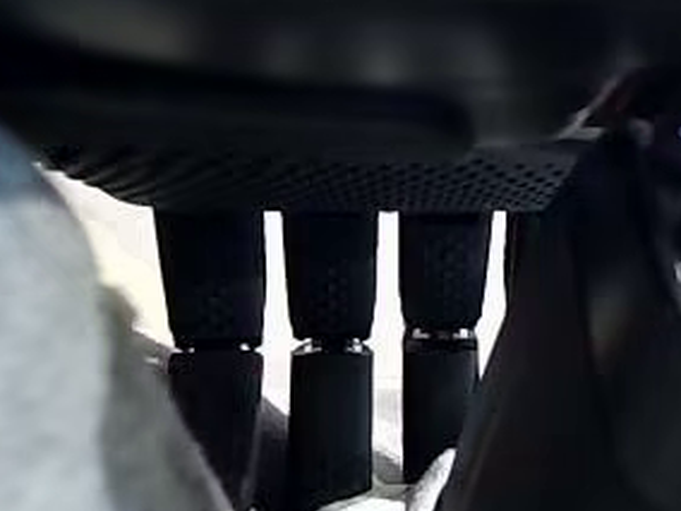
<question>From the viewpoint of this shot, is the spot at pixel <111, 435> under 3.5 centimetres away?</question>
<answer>no</answer>
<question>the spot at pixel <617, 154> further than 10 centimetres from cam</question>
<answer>no</answer>
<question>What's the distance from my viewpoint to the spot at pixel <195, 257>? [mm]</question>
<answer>129 millimetres</answer>
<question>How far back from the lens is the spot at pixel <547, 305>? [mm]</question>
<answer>64 millimetres</answer>
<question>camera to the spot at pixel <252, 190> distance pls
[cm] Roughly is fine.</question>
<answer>10 centimetres</answer>
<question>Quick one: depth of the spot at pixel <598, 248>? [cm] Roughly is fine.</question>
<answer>6 centimetres</answer>
